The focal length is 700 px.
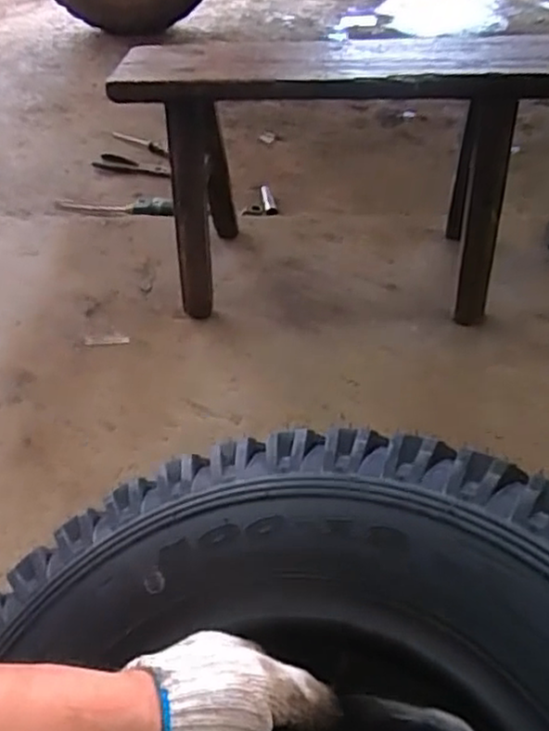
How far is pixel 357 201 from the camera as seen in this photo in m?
1.189

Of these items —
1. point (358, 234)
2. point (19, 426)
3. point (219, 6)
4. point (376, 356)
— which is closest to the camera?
point (19, 426)

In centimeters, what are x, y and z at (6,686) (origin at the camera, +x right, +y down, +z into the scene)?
(-12.0, 14.3, 31.5)

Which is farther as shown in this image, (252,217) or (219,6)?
(219,6)

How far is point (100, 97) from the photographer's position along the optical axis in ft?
4.933

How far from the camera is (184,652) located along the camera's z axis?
0.366m

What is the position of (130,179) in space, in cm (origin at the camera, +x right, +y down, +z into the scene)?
(-27.4, -35.5, 130.2)

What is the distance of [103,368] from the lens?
0.910 meters

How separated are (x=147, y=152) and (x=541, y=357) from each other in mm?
859

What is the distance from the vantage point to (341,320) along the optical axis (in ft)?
3.139

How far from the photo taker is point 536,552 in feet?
1.215

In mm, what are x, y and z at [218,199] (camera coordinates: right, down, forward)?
(-85, -253, 1049)

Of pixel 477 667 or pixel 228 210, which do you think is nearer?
pixel 477 667

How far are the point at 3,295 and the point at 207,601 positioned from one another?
2.375ft

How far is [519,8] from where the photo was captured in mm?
1971

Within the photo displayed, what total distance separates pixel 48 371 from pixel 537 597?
2.283 ft

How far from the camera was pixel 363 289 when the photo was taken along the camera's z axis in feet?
3.265

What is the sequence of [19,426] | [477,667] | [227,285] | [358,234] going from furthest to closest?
[358,234] > [227,285] > [19,426] > [477,667]

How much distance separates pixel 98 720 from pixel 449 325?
729 millimetres

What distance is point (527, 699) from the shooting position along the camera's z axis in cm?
34.8

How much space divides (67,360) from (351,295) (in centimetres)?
40.0

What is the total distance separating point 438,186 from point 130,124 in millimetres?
660

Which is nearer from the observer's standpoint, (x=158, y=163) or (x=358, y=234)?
(x=358, y=234)
